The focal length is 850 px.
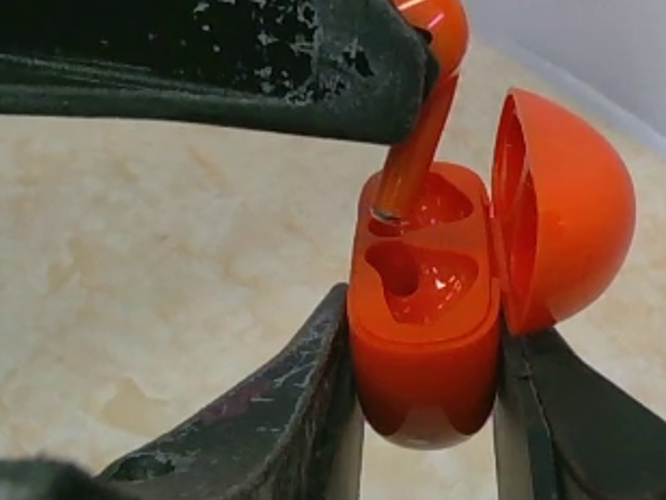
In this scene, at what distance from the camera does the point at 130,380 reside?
1.570 ft

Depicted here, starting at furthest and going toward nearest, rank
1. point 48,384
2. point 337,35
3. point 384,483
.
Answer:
point 48,384, point 384,483, point 337,35

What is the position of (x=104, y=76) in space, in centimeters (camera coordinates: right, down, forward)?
(-2.5, -2.0, 9.8)

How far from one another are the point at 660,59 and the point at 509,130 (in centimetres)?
61.0

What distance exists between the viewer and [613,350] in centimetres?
51.0

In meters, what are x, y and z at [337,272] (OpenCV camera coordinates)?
(0.004, 0.014, 0.549)

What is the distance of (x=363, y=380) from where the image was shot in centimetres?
11.5

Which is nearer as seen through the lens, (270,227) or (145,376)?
(145,376)

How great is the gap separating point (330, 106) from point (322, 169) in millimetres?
537

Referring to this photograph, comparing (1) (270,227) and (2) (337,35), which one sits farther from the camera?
(1) (270,227)

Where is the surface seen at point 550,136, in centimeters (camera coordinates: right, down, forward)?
(3.0, -1.6, 11.5)

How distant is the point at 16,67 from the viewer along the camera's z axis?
0.10 meters

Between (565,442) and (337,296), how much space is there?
0.210 ft

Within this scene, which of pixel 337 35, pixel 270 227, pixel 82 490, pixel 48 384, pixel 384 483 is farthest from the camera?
pixel 270 227

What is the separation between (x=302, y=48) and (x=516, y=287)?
0.141 feet

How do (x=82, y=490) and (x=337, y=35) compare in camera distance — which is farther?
(x=337, y=35)

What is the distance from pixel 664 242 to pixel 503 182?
20.18 inches

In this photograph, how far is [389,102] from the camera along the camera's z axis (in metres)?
0.10

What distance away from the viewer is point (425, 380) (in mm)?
110

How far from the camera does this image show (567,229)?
4.03 inches

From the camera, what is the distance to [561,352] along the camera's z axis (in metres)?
0.11

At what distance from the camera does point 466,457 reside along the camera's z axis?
0.45 meters
